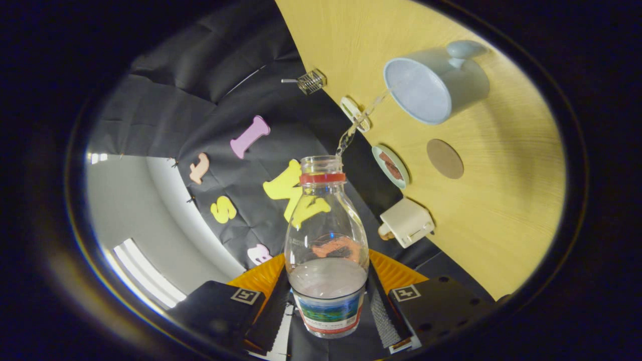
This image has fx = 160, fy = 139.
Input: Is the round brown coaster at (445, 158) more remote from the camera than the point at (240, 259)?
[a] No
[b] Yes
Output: a
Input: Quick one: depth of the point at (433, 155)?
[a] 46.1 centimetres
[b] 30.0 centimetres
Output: b
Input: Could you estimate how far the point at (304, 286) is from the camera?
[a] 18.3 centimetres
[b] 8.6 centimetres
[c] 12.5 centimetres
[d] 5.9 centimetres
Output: b
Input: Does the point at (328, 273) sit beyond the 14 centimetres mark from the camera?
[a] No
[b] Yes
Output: a
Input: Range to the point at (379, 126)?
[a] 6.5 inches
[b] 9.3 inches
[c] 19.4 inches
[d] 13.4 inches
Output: c
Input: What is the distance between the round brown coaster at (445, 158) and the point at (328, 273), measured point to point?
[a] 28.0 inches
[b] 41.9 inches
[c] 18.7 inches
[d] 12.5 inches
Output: d
